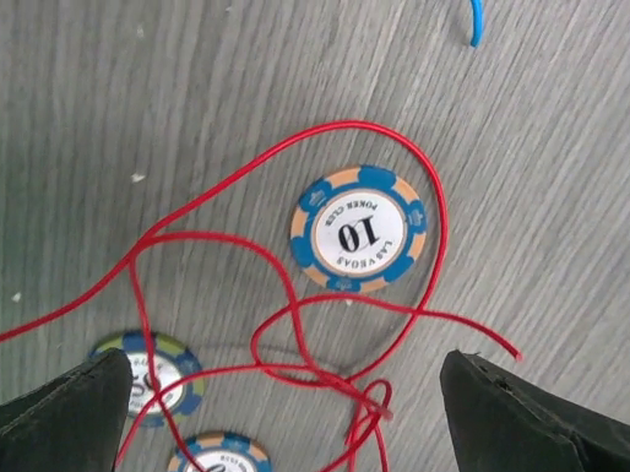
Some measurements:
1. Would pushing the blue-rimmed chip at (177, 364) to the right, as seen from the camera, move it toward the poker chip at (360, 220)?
yes
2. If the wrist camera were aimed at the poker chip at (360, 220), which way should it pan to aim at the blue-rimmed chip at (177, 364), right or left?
left
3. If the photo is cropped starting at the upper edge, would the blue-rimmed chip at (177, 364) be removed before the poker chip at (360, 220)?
no
